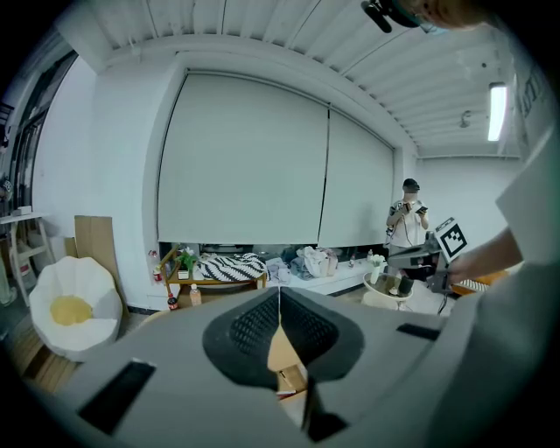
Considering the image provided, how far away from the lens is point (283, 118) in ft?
3.946

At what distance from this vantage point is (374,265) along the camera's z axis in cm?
123.0

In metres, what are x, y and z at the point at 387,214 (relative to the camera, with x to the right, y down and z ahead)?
(2.033, -0.179, 2.113)

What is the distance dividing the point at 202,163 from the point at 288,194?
89.0 centimetres

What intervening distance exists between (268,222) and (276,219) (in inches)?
3.94

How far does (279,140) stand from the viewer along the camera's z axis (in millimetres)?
1237

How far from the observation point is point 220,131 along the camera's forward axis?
1.033m

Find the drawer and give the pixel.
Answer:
(289, 379)

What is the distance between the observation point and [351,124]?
4.980 ft

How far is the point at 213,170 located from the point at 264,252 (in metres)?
1.162

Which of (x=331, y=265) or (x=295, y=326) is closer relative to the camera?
(x=295, y=326)

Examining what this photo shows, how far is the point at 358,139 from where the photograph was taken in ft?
5.250

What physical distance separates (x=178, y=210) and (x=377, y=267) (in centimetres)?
207.5

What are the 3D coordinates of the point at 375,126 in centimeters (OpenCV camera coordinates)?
(152.2, -155.8, 154.4)

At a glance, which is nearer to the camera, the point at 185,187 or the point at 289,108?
the point at 185,187

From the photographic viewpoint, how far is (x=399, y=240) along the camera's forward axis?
1347mm

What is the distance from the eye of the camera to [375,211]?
6.412ft
